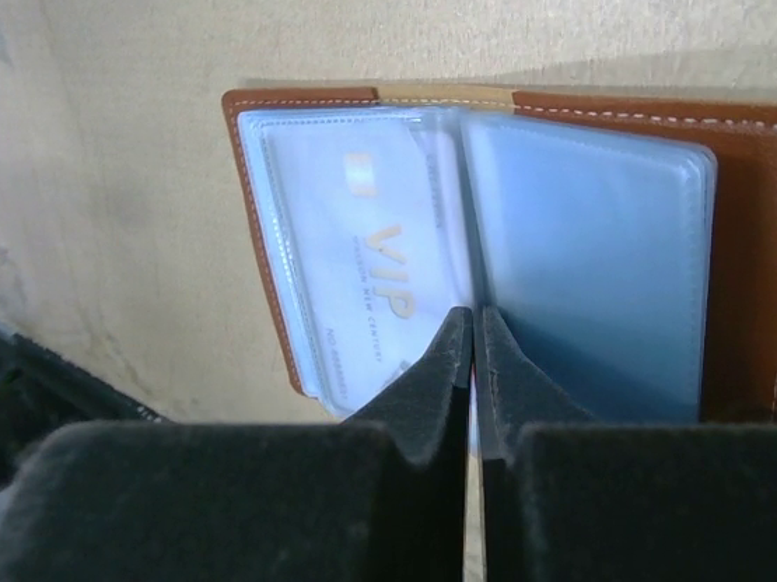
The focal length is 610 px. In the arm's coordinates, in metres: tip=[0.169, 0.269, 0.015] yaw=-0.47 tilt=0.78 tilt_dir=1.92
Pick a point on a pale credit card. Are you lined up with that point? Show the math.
Pale credit card: at (359, 260)
Going straight down, the gripper lands at: (491, 306)
Error right in the image ≈ -0.033 m
Error up in the image ≈ 0.009 m
Image right, in the arm's axes = (cos(yaw), sin(yaw)) = (cos(-0.47), sin(-0.47)) = (0.892, -0.453)
Image up, in the arm's axes = (-sin(yaw), cos(yaw)) = (0.453, 0.892)
Move = error right * image right + error up * image up = -0.033 * (0.892, -0.453) + 0.009 * (0.453, 0.892) = (-0.025, 0.023) m
New position = tip + move = (0.169, 0.269) + (-0.025, 0.023) = (0.144, 0.292) m
Distance to move = sqrt((-0.025)^2 + 0.023^2) = 0.034 m
Lined up (within 0.02 m)? 0.034 >= 0.02, so no
